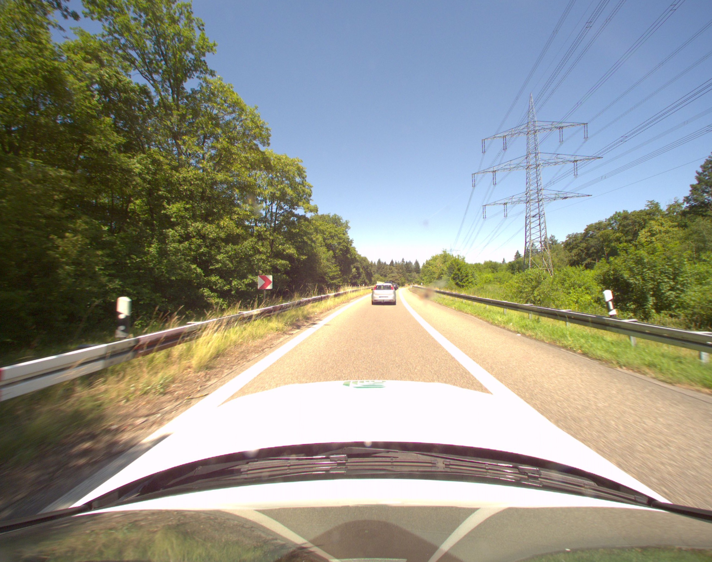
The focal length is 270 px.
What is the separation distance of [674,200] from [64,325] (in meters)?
103

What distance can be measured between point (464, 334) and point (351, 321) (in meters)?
4.40

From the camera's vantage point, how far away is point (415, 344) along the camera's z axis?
652 centimetres

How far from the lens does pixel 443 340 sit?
696 cm

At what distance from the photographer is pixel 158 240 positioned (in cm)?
1326

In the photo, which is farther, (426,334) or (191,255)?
(191,255)

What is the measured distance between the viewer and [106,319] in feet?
33.2

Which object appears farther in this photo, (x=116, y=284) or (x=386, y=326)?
(x=116, y=284)

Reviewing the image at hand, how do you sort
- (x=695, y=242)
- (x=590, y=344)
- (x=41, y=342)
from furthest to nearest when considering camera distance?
(x=695, y=242) > (x=41, y=342) > (x=590, y=344)

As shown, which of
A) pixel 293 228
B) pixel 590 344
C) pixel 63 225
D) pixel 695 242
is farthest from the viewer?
pixel 695 242

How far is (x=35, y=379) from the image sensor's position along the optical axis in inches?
105

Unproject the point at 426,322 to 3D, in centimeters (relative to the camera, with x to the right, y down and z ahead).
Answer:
(250, 162, 1011)

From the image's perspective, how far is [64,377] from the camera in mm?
2385

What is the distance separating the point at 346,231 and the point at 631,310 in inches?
1538

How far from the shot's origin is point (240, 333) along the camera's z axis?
20.8ft

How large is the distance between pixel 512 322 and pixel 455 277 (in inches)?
1818

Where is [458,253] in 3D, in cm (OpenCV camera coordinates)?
(2478, -642, 6798)

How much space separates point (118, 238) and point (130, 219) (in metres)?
4.62

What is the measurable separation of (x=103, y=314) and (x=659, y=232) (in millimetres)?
78170

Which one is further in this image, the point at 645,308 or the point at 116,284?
the point at 645,308

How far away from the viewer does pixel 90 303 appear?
9.09m

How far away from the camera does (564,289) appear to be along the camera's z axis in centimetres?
1856

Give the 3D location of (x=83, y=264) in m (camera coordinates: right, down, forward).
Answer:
(-8.46, -0.45, 8.11)
